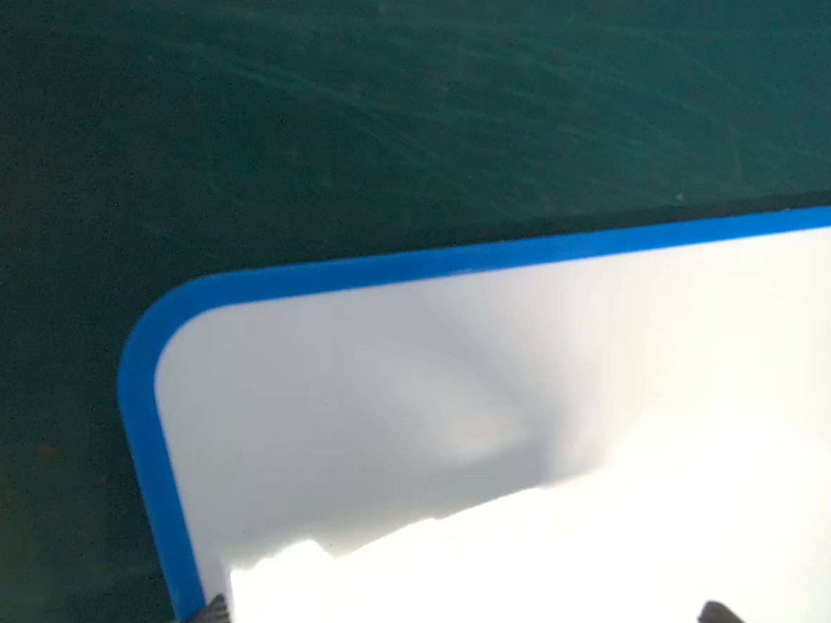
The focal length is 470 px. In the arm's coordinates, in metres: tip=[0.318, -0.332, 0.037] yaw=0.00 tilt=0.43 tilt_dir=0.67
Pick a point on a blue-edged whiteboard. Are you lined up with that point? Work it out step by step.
Blue-edged whiteboard: at (474, 455)
Spot straight below the gripper: (427, 532)
Gap right in the picture ≈ 0.012 m
Gap up in the picture ≈ 0.018 m
Picture right, in the arm's axes = (cos(yaw), sin(yaw)) = (cos(0.00), sin(0.00)) = (1.000, 0.000)
Picture up, in the arm's axes = (-sin(yaw), cos(yaw)) = (0.000, 1.000)
Move = gap right * picture right + gap up * picture up = 0.012 * (1.000, 0.000) + 0.018 * (0.000, 1.000) = (0.012, 0.018) m
New position = tip + move = (0.318, -0.332) + (0.012, 0.018) = (0.330, -0.314) m
Length of the move = sqrt(0.012^2 + 0.018^2) = 0.022 m
Lined up (within 0.02 m)? 0.022 >= 0.02, so no
